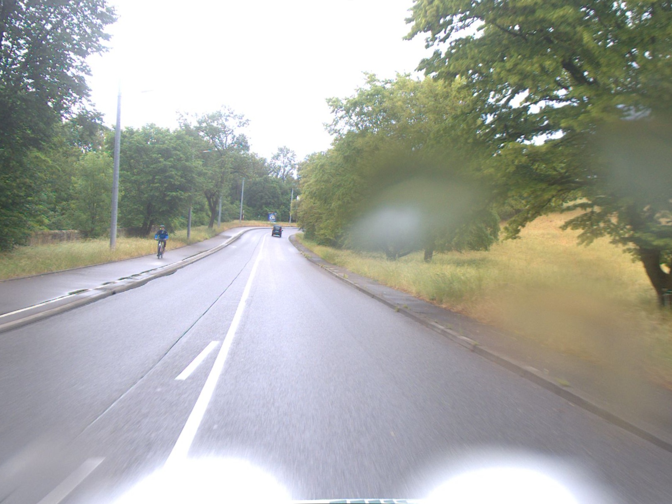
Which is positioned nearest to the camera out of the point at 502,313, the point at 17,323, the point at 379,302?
the point at 17,323

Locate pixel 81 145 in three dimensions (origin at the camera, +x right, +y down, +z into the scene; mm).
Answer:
(-11042, -4425, 29642)

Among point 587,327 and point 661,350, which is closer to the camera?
point 661,350

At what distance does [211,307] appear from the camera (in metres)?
16.1

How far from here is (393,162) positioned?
44504 millimetres

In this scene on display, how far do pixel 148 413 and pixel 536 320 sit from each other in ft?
24.8

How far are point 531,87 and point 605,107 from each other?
1.49m

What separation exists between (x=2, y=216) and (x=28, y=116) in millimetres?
3783

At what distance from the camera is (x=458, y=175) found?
15037 millimetres

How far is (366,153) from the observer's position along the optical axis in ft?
150

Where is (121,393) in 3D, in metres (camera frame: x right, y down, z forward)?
(-2.22, 1.40, 7.07)

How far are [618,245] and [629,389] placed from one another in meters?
8.43

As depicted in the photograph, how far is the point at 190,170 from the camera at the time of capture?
6064 centimetres

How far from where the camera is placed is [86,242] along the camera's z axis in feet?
130

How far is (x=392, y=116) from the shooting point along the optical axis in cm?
4625

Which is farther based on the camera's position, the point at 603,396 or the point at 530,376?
the point at 530,376

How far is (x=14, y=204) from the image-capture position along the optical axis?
1042 inches

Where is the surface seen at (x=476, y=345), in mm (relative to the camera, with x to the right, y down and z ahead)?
(2155, 1366, 10388)

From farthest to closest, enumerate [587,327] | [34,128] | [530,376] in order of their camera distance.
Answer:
[34,128] → [587,327] → [530,376]

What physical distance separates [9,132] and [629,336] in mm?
24134

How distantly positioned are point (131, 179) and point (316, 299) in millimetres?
44246

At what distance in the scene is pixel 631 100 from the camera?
1297 centimetres
